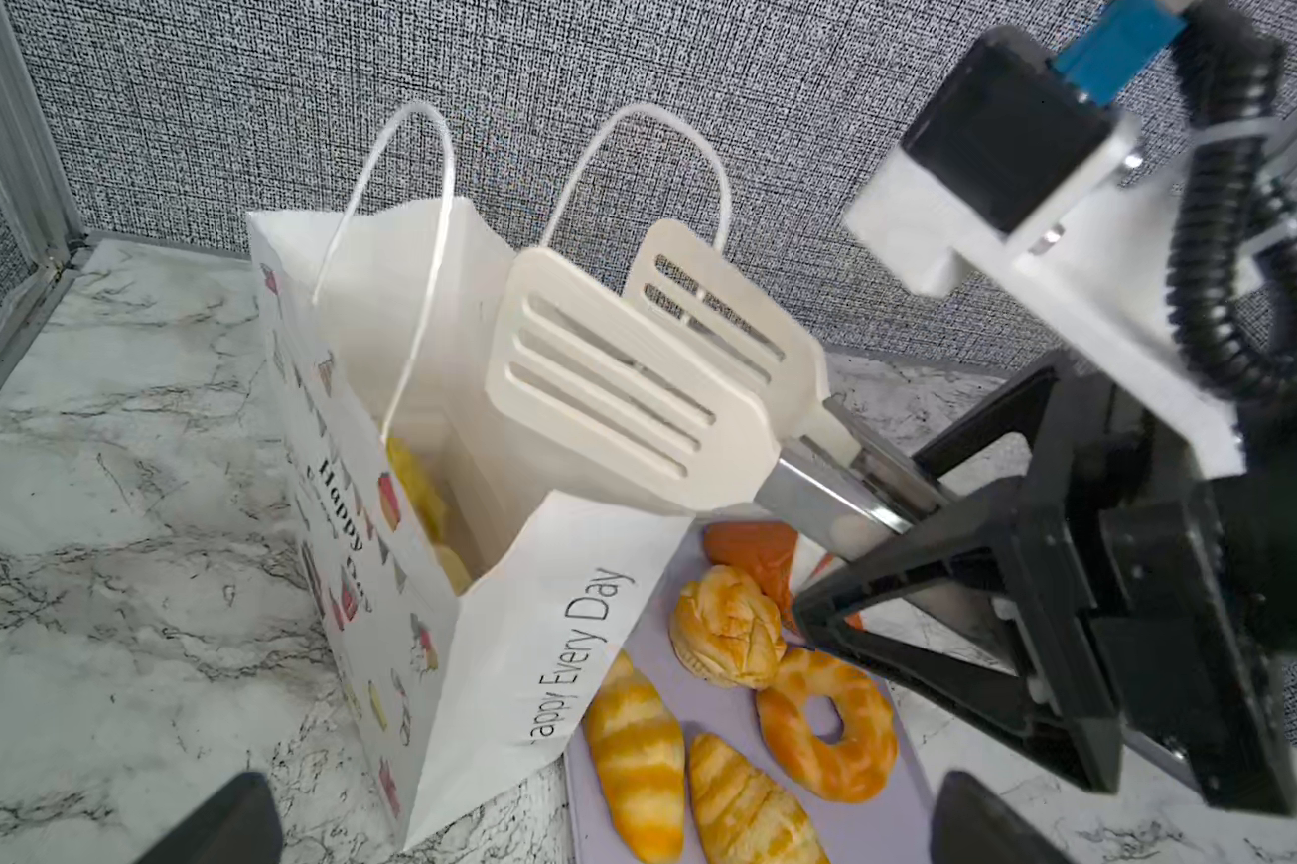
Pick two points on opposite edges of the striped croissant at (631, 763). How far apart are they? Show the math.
Real size ≈ 5.8 cm
Edge pixels: (598, 773), (684, 748)
Size in the image = √((684 - 598)² + (773 - 748)²) = 90 px
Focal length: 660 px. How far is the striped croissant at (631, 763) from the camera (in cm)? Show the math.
Depth = focal length · real size / size in the image = 660 · 5.8 / 90 = 42.5 cm
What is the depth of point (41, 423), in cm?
51.0
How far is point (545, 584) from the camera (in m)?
0.257
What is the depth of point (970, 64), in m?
0.136
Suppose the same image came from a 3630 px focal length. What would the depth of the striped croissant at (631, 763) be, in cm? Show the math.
Depth = focal length · real size / size in the image = 3630 · 5.8 / 90 = 233.9 cm
